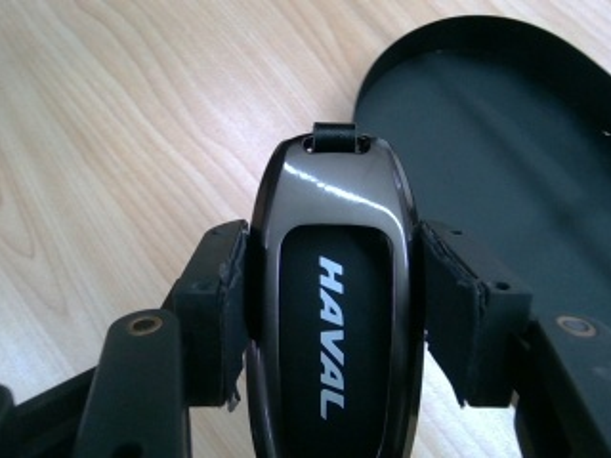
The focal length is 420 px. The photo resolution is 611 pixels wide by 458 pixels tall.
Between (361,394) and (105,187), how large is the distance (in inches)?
8.35

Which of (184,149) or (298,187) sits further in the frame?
(184,149)

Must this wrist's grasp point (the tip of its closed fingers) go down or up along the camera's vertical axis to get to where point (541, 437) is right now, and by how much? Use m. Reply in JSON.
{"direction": "down", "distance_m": 0.023}

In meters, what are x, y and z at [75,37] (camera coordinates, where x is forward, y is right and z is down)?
(0.270, -0.153, -0.128)

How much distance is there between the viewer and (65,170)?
0.803 ft

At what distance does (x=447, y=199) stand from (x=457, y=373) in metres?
0.18

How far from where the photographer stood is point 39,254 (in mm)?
231

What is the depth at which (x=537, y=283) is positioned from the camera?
0.23 metres

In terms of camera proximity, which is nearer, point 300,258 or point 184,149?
point 300,258

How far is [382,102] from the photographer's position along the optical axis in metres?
0.26

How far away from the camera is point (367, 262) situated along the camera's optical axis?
0.09 meters

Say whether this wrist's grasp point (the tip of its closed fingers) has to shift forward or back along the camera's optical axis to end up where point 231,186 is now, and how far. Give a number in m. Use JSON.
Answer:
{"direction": "forward", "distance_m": 0.133}

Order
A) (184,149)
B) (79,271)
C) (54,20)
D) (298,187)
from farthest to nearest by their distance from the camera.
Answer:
(54,20) > (184,149) > (79,271) > (298,187)

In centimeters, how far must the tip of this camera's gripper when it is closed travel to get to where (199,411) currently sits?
14.5

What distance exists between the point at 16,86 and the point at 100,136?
0.225ft

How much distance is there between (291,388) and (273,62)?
9.14 inches

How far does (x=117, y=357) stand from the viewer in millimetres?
59

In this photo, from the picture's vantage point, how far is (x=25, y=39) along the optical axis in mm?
269

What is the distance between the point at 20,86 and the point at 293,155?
254mm

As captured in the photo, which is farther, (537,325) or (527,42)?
(527,42)

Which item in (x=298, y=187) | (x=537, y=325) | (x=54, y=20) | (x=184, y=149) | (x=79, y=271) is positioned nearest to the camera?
(x=537, y=325)

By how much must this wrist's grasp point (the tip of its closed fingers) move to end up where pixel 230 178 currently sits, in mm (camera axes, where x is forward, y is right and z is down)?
(134, -52, -39)

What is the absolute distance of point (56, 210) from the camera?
0.782ft

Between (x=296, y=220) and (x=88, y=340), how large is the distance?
7.31 inches

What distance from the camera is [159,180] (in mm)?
245

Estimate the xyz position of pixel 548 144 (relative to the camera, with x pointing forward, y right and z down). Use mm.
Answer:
(258, 150, -53)

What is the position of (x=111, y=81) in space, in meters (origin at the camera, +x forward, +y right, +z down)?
(0.262, -0.124, -0.095)
